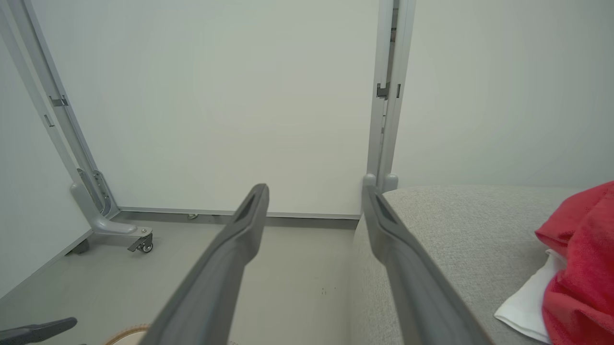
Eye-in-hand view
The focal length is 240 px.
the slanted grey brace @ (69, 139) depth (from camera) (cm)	74.4
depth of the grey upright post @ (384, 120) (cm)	66.1
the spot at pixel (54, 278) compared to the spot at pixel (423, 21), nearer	spot at pixel (423, 21)
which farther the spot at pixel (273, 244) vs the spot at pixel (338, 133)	spot at pixel (273, 244)
